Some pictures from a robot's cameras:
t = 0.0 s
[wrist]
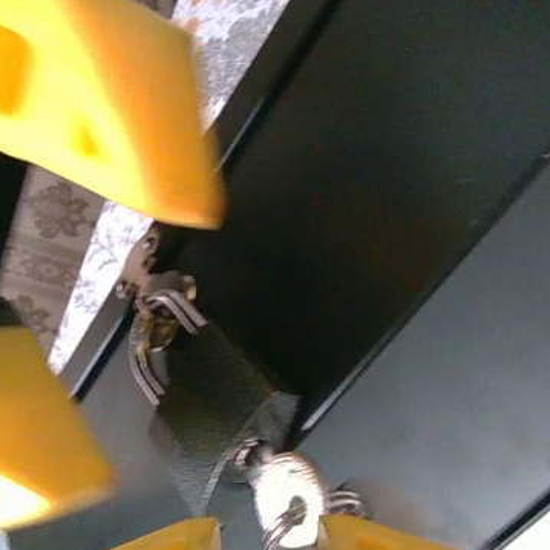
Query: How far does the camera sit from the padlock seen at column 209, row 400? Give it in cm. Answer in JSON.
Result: {"estimate_cm": 12.9}
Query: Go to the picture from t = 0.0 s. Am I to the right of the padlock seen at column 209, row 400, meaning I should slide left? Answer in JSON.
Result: {"estimate": true}
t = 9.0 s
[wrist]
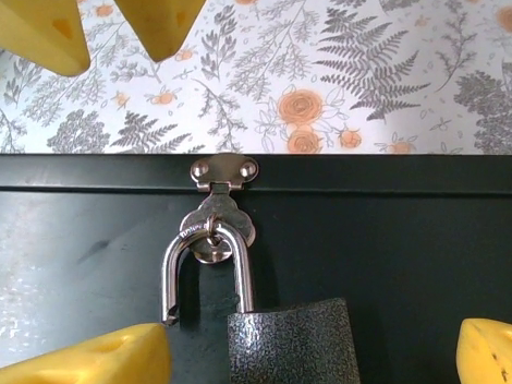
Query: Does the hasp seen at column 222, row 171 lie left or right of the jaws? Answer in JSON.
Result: {"estimate": "left"}
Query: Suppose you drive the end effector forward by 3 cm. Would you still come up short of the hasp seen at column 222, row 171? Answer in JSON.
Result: {"estimate": true}
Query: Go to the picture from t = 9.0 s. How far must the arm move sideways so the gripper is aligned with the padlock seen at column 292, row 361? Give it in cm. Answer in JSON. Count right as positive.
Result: {"right_cm": -0.5}
